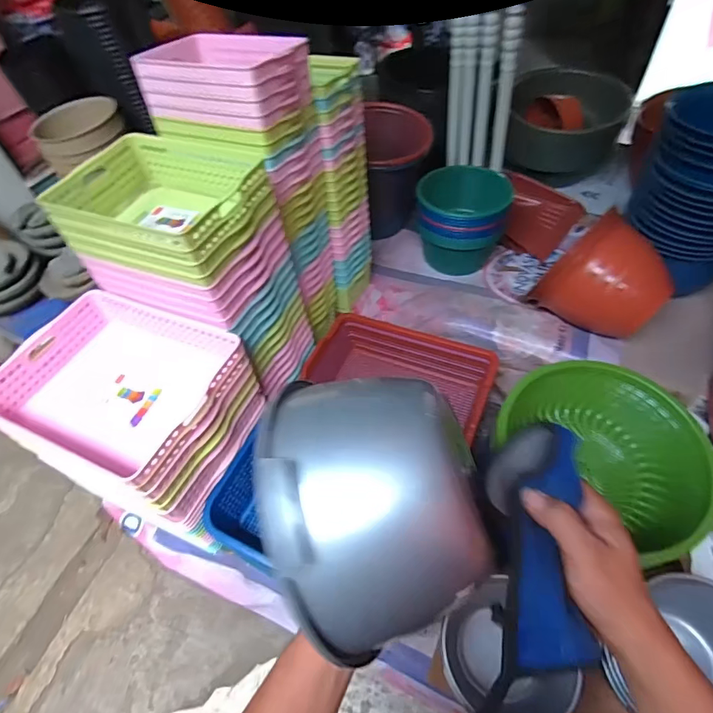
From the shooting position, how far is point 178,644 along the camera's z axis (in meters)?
1.144

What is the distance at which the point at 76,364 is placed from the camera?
2.573 ft

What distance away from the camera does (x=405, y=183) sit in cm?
138.3

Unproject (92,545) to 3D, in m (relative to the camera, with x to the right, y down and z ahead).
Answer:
(-0.784, 0.559, 1.315)

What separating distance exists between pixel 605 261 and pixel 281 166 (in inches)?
27.84

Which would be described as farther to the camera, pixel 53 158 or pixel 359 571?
pixel 53 158

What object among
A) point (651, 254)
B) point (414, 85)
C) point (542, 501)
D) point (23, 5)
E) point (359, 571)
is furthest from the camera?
point (414, 85)

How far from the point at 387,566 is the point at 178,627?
3.832ft

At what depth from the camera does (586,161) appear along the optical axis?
151.1cm

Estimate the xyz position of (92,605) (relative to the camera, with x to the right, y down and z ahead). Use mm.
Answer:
(-723, 681, 1215)

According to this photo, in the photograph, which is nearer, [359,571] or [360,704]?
[359,571]

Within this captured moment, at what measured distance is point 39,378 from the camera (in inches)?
29.50

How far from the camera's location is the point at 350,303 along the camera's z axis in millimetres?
1240

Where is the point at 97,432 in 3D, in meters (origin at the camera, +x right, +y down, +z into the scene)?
(-0.412, 0.120, 0.705)

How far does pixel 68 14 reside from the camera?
119.5cm

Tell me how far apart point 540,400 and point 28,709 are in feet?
4.560

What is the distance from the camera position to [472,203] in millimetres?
1193

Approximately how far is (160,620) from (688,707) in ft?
4.104

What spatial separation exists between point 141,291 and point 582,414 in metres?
0.799

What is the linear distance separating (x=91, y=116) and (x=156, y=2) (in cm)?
96.0

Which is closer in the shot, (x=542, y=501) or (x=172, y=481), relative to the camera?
(x=542, y=501)

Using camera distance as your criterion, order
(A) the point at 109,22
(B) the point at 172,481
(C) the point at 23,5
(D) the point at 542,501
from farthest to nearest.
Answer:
(C) the point at 23,5
(A) the point at 109,22
(B) the point at 172,481
(D) the point at 542,501

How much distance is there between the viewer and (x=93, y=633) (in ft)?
3.836
